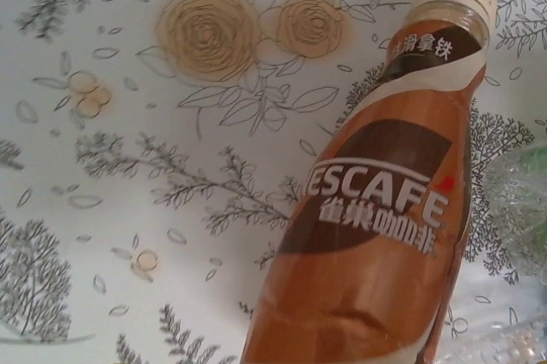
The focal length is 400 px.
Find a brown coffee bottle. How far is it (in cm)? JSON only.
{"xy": [374, 248], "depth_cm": 10.4}
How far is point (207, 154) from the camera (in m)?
0.156
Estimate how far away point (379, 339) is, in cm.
10.1
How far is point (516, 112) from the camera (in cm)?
17.6
